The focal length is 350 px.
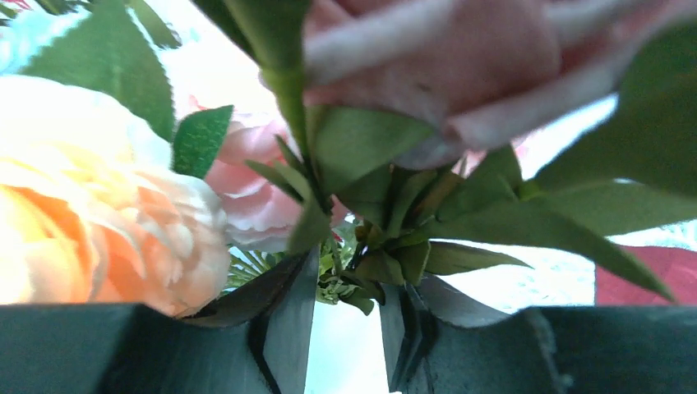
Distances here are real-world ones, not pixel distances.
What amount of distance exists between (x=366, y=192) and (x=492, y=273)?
44.3 centimetres

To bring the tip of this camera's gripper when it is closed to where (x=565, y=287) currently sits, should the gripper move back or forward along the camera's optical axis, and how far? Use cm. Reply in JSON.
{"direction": "forward", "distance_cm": 31.5}

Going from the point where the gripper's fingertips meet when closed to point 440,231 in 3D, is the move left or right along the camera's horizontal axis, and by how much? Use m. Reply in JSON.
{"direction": "right", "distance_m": 0.029}

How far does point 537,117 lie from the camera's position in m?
0.072

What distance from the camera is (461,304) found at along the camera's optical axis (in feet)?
0.249

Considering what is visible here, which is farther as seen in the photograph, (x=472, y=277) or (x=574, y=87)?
(x=472, y=277)

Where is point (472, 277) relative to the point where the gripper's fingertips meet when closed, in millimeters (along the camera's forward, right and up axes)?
(337, 170, -87)

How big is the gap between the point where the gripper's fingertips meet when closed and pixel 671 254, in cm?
52.4

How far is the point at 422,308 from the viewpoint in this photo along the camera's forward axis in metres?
0.073

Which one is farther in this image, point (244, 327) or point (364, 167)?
point (364, 167)

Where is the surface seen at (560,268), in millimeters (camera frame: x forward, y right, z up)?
(482, 290, -93)

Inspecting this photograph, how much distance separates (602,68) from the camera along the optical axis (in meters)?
0.066

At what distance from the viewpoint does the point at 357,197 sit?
102 mm

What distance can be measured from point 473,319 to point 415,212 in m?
0.046

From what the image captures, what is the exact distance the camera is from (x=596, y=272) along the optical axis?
472 millimetres

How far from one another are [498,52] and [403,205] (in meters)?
0.047

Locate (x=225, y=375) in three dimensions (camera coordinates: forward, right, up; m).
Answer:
(0.055, -0.020, -0.027)

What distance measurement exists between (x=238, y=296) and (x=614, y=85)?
0.089m

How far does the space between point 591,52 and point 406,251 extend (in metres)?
0.070

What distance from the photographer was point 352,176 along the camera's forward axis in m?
0.090

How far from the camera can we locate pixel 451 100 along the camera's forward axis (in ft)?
0.253

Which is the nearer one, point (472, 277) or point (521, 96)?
point (521, 96)

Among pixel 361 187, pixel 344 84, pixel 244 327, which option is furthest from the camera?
pixel 361 187

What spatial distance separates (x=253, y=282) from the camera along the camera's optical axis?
0.307 ft

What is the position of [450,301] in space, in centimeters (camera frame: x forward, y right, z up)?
(7.9, 2.2, -2.2)

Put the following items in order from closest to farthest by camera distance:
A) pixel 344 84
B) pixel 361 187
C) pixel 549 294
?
pixel 344 84
pixel 361 187
pixel 549 294
